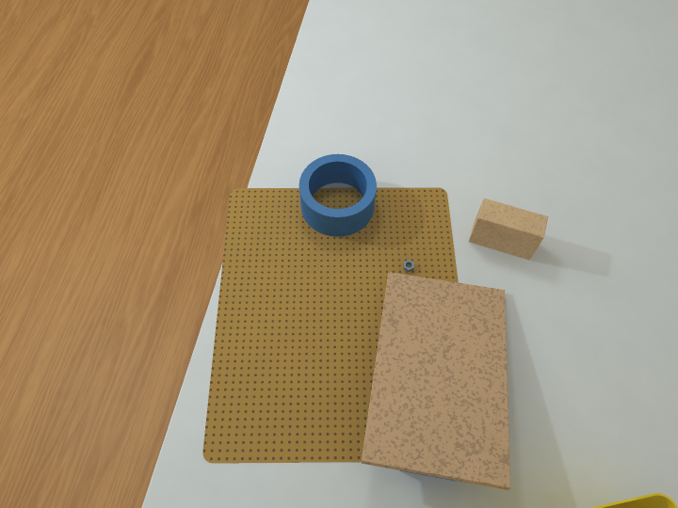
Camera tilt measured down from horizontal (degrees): 61 deg
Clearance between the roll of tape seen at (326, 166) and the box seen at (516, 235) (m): 0.133 m
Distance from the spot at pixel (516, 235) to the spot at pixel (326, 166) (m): 0.262 m
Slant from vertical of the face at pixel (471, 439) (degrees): 79 deg
